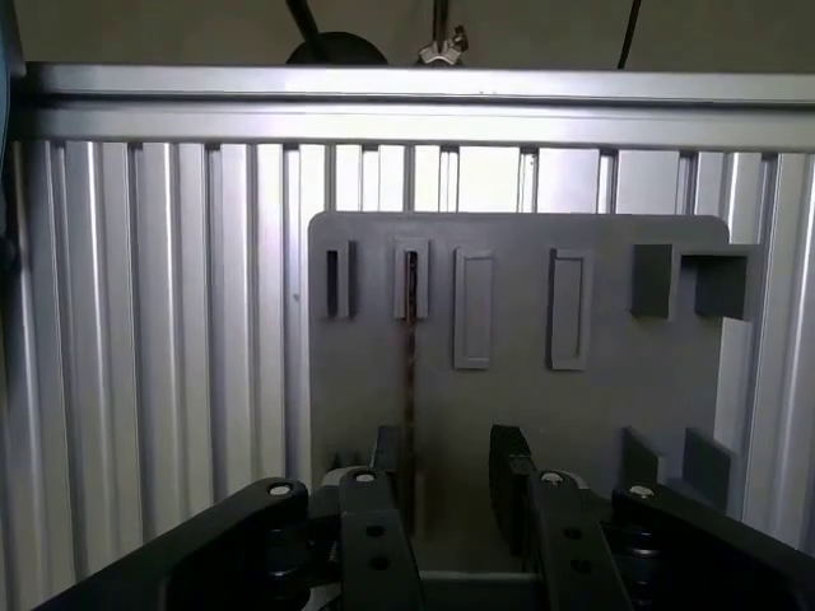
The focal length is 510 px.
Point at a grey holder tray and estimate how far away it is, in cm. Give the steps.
Pixel: (569, 327)
Edge pixels: (311, 390), (714, 394)
Apparent size = √((714 − 311)² + (394 − 390)²) = 403 px
True size ≈ 20.5 cm
Distance from the camera = focal length × true size ÷ apparent size = 510 × 20.5 ÷ 403 = 25.9 cm
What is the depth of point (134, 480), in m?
0.271
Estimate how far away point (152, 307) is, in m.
0.262
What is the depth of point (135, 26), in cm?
98.9
